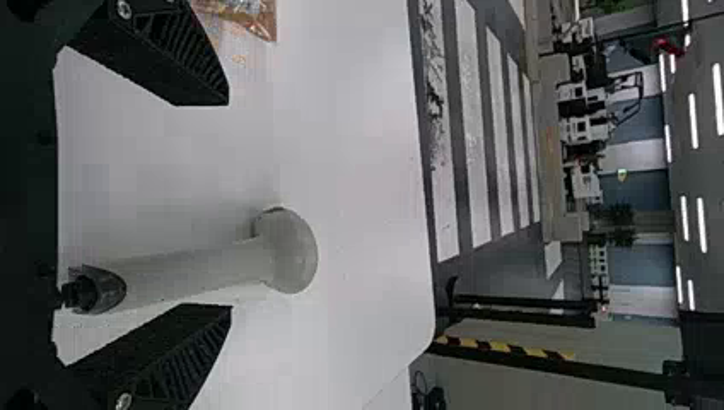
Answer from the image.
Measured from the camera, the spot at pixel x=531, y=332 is 7 feet away.
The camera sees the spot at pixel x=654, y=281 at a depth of 39 feet.
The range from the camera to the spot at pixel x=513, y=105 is 16 feet.
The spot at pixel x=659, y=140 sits 39 feet from the camera.
